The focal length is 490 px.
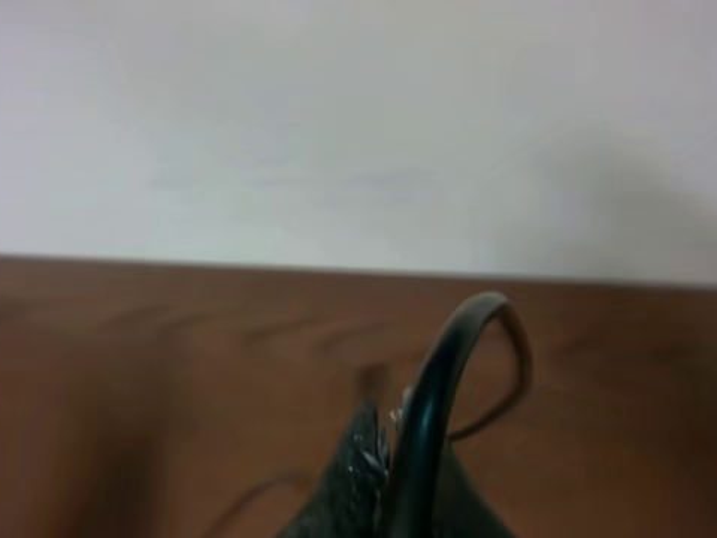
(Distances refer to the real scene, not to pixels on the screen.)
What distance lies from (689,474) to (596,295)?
173mm

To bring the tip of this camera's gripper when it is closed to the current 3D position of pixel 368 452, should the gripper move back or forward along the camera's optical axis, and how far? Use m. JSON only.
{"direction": "back", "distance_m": 0.017}

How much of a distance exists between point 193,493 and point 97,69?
40.0cm

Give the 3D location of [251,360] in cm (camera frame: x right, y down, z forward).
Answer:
(-11.7, 10.1, 53.9)

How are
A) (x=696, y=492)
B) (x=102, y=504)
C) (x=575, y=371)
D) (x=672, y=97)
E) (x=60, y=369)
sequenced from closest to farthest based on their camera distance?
(x=672, y=97) → (x=696, y=492) → (x=575, y=371) → (x=102, y=504) → (x=60, y=369)

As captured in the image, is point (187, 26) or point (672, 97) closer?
point (672, 97)

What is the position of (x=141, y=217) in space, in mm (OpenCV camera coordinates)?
(-270, -64, 613)

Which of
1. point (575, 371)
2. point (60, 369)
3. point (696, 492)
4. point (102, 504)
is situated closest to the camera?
point (696, 492)

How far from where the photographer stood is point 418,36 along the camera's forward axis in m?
0.335

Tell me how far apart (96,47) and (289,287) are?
1.006 ft

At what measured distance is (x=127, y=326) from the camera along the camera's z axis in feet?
2.056

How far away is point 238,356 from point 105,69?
1.019ft

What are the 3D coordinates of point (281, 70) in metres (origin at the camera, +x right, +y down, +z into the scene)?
(-0.061, -0.157, 0.387)

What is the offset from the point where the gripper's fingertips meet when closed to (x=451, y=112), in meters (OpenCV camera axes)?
(0.069, -0.156, 0.280)

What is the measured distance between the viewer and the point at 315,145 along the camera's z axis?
440 millimetres

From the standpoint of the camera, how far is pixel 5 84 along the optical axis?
1.602ft

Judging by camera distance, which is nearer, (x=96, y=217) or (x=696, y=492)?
(x=696, y=492)

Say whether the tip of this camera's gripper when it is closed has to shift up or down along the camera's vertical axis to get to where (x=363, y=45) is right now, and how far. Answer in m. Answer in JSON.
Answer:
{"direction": "up", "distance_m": 0.197}

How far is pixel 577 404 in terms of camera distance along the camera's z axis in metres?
0.412

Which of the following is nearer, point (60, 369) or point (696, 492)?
point (696, 492)

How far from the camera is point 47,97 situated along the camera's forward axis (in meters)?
0.487

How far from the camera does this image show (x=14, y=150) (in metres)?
0.571

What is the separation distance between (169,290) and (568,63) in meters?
0.535

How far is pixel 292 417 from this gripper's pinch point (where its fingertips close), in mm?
411

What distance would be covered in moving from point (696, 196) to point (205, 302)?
52.9cm

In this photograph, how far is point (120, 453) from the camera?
51.5 centimetres

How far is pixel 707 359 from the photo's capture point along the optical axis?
15.86 inches
